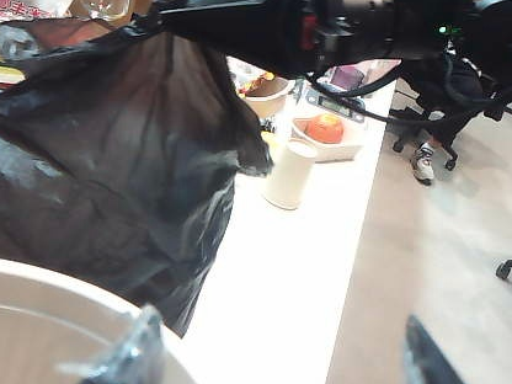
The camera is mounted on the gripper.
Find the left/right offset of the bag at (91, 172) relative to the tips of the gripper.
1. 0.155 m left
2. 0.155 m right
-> 1
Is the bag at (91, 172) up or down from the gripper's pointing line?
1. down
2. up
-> 1
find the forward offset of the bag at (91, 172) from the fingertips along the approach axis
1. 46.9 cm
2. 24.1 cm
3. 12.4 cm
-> 2
